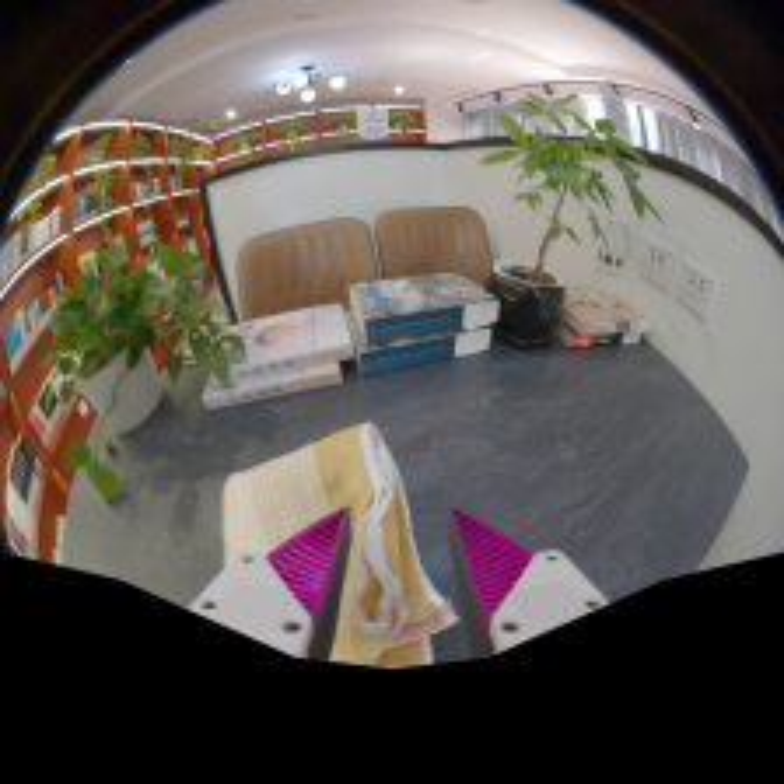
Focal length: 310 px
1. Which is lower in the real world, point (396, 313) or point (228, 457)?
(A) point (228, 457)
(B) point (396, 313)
A
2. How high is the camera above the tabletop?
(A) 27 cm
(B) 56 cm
A
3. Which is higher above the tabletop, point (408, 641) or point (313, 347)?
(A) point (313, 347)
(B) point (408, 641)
A
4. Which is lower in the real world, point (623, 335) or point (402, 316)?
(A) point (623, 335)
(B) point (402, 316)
A
